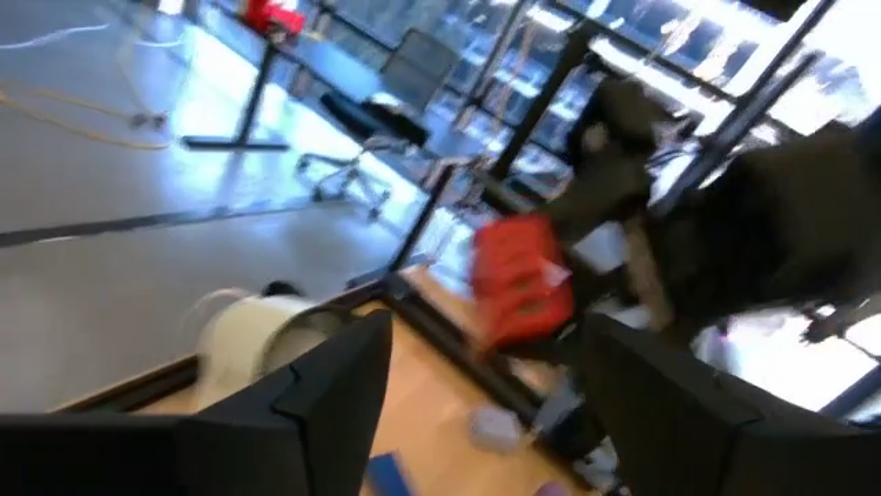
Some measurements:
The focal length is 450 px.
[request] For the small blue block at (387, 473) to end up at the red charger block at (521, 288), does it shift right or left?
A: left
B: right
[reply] B
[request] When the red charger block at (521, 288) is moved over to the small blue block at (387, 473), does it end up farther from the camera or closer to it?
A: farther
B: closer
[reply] A
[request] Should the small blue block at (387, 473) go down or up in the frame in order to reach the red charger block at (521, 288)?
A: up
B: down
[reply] A
